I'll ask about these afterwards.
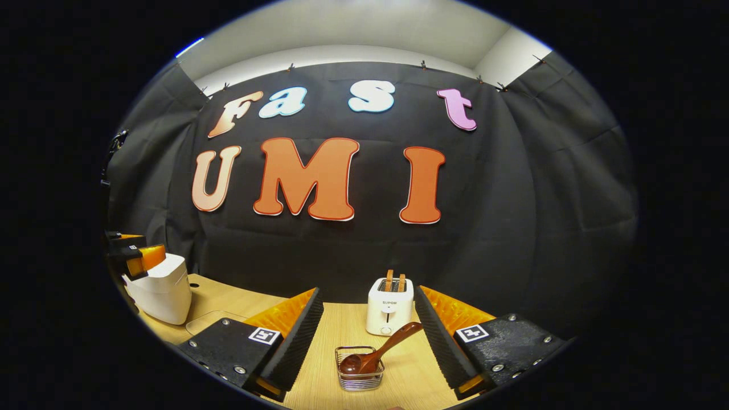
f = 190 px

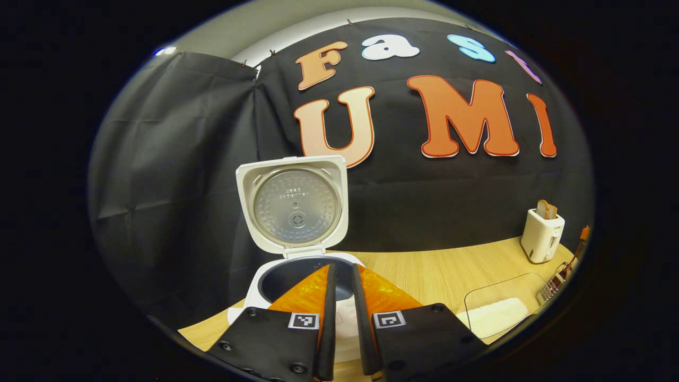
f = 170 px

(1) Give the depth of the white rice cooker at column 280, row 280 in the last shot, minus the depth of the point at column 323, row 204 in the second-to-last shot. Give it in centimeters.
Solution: -26.9 centimetres.
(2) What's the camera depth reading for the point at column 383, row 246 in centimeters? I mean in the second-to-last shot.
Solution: 62.2 centimetres.
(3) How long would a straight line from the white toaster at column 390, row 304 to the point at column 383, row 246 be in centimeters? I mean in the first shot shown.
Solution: 26.2 centimetres.
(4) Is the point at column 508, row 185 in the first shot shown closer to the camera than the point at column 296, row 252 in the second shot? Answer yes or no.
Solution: No.
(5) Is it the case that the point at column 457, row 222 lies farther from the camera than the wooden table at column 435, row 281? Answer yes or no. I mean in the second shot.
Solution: Yes.
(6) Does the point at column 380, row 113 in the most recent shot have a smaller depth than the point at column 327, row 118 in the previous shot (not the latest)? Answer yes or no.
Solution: Yes.
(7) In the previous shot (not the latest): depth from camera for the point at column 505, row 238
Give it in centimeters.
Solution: 57.9 centimetres.
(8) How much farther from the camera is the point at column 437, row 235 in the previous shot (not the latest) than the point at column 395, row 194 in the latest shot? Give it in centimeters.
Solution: 11.6 centimetres.
